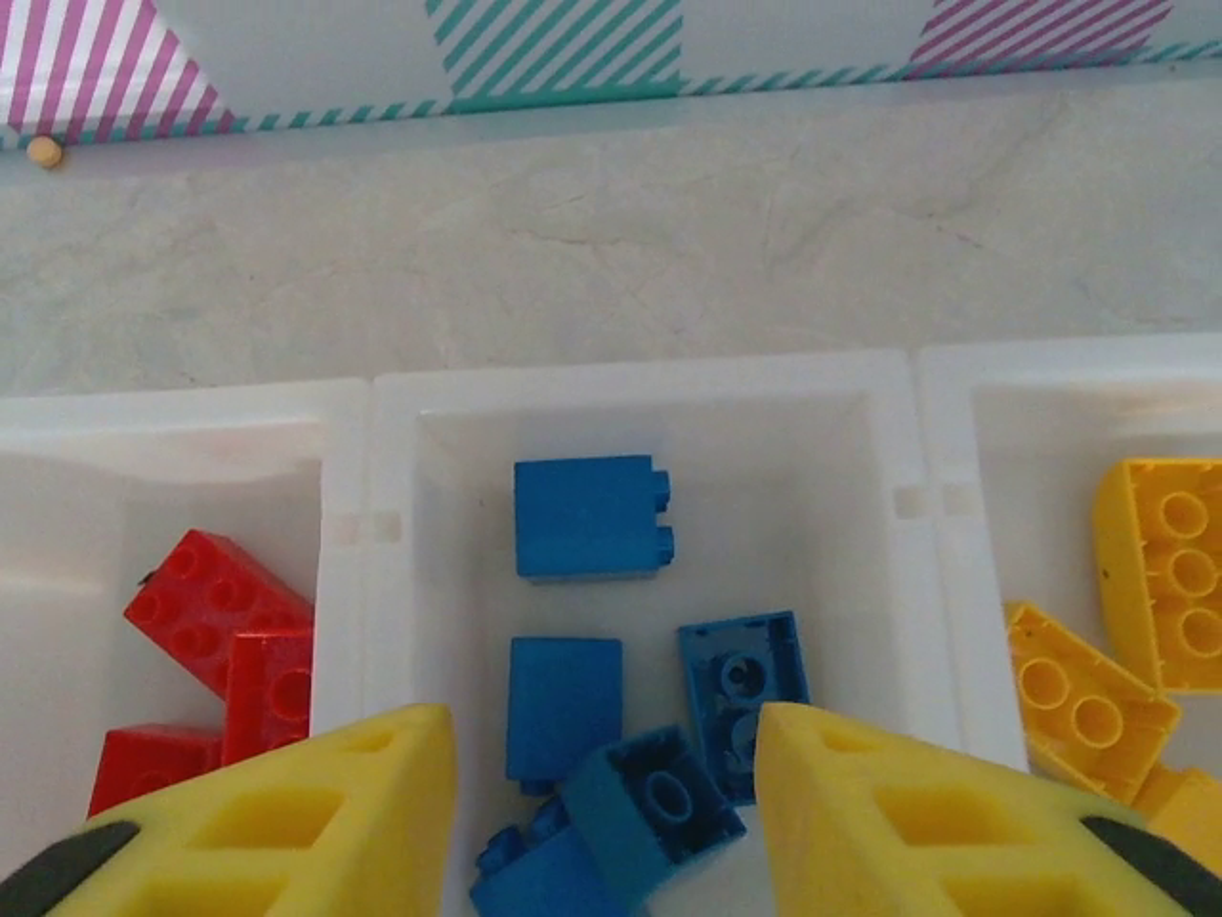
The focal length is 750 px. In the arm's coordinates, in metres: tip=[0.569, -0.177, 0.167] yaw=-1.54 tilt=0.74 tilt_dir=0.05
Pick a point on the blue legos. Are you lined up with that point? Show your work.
Blue legos: pixel (592, 516)
Spot straight below the gripper: (612, 709)
Error right in the image ≈ -0.004 m
Error up in the image ≈ 0.050 m
Image right, in the arm's axes = (cos(yaw), sin(yaw)) = (cos(-1.54), sin(-1.54)) = (0.031, -1.000)
Image up, in the arm's axes = (-sin(yaw), cos(yaw)) = (1.000, 0.031)
Move = error right · image right + error up · image up = -0.004 · (0.031, -1.000) + 0.050 · (1.000, 0.031) = (0.050, 0.006) m
New position = tip + move = (0.569, -0.177) + (0.050, 0.006) = (0.619, -0.171) m
Distance to move = √(0.050² + 0.006²) = 0.050 m
Lined up (within 0.02 m)? 0.050 ≥ 0.02, so no
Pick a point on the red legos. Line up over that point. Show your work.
Red legos: pixel (214, 608)
Spot straight below the gripper: (612, 709)
Error right in the image ≈ -0.115 m
Error up in the image ≈ 0.029 m
Image right, in the arm's axes = (cos(yaw), sin(yaw)) = (cos(-1.54), sin(-1.54)) = (0.031, -1.000)
Image up, in the arm's axes = (-sin(yaw), cos(yaw)) = (1.000, 0.031)
Move = error right · image right + error up · image up = -0.115 · (0.031, -1.000) + 0.029 · (1.000, 0.031) = (0.025, 0.116) m
New position = tip + move = (0.569, -0.177) + (0.025, 0.116) = (0.594, -0.061) m
Distance to move = √(0.025² + 0.116²) = 0.119 m
Lined up before the move (within 0.02 m)? 0.119 ≥ 0.02, so no
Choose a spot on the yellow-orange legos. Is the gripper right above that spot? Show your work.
Yellow-orange legos: pixel (1165, 574)
Spot straight below the gripper: (612, 709)
Error right in the image ≈ 0.152 m
Error up in the image ≈ 0.033 m
Image right, in the arm's axes = (cos(yaw), sin(yaw)) = (cos(-1.54), sin(-1.54)) = (0.031, -1.000)
Image up, in the arm's axes = (-sin(yaw), cos(yaw)) = (1.000, 0.031)
Move = error right · image right + error up · image up = 0.152 · (0.031, -1.000) + 0.033 · (1.000, 0.031) = (0.038, -0.151) m
New position = tip + move = (0.569, -0.177) + (0.038, -0.151) = (0.607, -0.328) m
Distance to move = √(0.038² + (-0.151)²) = 0.156 m
Lined up (within 0.02 m)? 0.156 ≥ 0.02, so no
